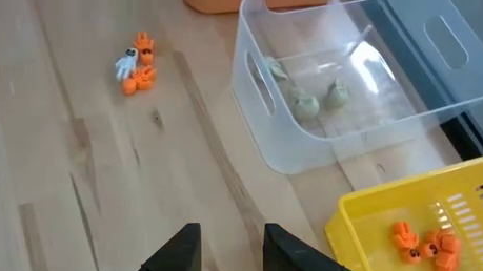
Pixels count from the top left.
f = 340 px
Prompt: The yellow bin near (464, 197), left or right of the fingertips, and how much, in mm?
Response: Just about 217 mm to the right.

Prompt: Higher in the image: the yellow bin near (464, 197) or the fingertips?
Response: In the image, the yellow bin near (464, 197) appears higher than the fingertips.

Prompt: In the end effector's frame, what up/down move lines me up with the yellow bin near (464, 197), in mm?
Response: It's 59 mm down in the gripper's frame.

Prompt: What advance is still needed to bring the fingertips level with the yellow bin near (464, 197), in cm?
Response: Approx. 17.9 cm.

